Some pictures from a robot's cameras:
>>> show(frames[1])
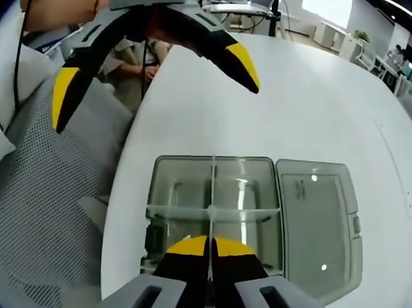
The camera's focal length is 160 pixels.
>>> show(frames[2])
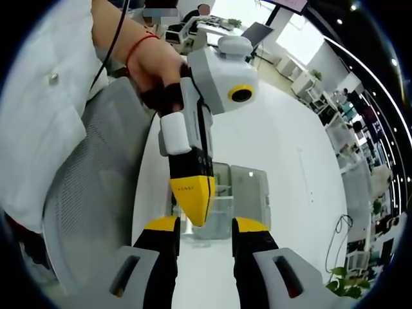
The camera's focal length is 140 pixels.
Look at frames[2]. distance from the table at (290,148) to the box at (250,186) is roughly 30.7 centimetres
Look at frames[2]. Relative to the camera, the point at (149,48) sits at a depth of 10.3 centimetres.
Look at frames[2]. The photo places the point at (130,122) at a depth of 26.2 centimetres.
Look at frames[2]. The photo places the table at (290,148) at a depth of 48.2 centimetres.
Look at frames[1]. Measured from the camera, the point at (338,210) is 13.3 centimetres away.
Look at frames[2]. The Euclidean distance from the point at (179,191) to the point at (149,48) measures 15.2 centimetres.
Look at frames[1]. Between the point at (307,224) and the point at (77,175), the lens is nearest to the point at (307,224).
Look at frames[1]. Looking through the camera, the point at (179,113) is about 25.6 centimetres away.
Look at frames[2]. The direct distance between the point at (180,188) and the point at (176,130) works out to 4.6 centimetres.
